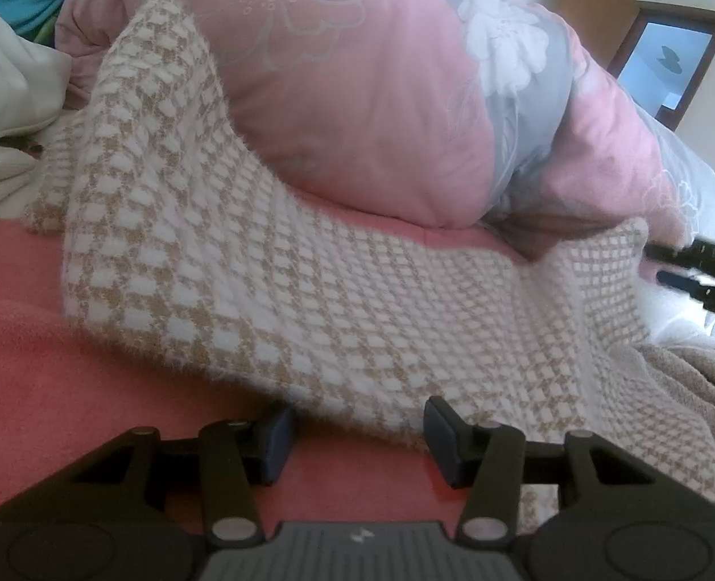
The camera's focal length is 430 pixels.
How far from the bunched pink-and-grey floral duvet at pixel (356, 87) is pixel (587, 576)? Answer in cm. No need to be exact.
31 centimetres.
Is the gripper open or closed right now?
It's open, with a clear gap between the two fingers.
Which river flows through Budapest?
The Danube
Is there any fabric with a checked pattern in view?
Yes, there's a fuzzy brown and white checked fabric across the middle.
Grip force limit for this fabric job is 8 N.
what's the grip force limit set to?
8 N
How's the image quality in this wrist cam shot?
It's a bit soft and hazy, with brighter light toward the right side.
